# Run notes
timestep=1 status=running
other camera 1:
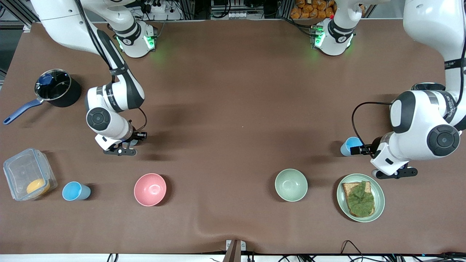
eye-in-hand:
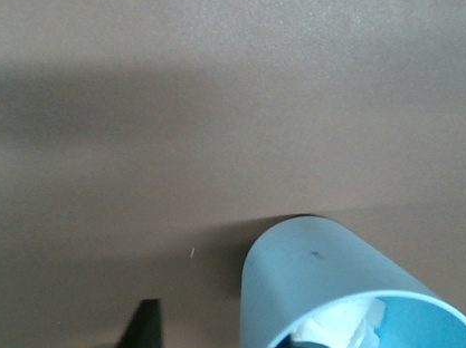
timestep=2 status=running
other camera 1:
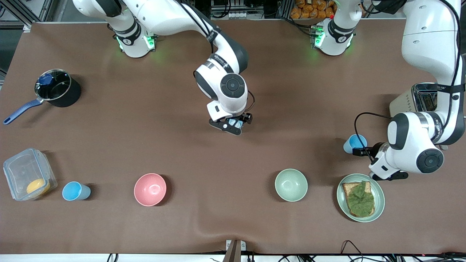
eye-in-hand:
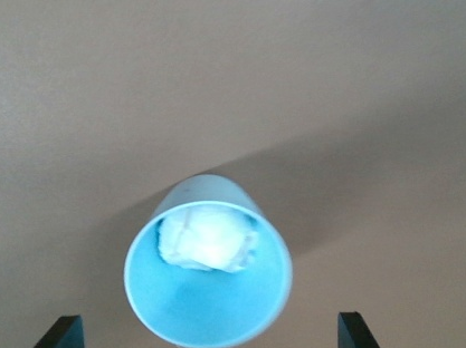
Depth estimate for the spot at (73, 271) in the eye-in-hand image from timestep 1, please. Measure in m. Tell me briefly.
The spot at (73, 271) in the eye-in-hand image from timestep 1 sits about 0.191 m away.

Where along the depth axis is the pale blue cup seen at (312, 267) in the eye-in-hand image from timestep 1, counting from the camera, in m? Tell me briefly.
Its depth is about 0.144 m.

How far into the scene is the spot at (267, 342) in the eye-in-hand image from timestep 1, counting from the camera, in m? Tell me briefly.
0.120 m or so.

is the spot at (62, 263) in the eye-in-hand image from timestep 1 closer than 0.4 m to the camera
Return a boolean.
true

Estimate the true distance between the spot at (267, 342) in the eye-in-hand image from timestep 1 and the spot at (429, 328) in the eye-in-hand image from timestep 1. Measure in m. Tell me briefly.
About 0.069 m.

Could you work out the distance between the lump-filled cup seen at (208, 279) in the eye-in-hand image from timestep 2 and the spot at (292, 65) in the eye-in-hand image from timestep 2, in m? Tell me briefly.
Approximately 0.136 m.

